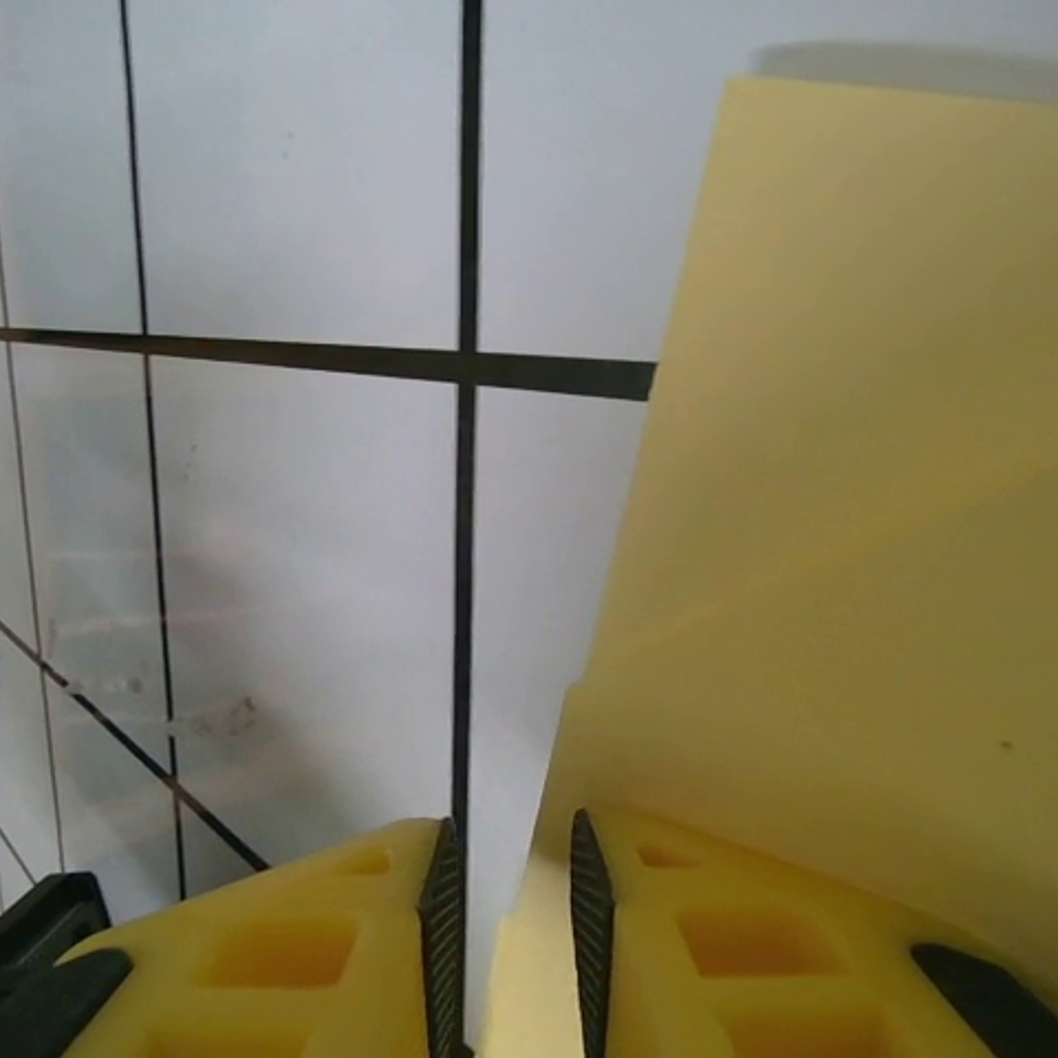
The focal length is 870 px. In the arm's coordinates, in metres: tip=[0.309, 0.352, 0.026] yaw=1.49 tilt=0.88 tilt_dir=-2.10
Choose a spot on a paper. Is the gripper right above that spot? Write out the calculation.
Paper: pixel (895, 488)
Where the gripper would land: (575, 832)
Offset right in the picture ~ 0.036 m
Offset up in the picture ~ 0.040 m
Picture right, in the arm's axes = (cos(yaw), sin(yaw)) = (cos(1.49), sin(1.49)) = (0.081, 0.997)
Picture up, in the arm's axes = (-sin(yaw), cos(yaw)) = (-0.997, 0.081)
Move = offset right * picture right + offset up * picture up = 0.036 * (0.081, 0.997) + 0.040 * (-0.997, 0.081) = (-0.037, 0.039) m
Goal = tip + move = (0.309, 0.352) + (-0.037, 0.039) = (0.272, 0.391) m
Length of the move = sqrt((-0.037)**2 + 0.039**2) = 0.054 m
Lined up (within 0.02 m)? 0.054 >= 0.02, so no
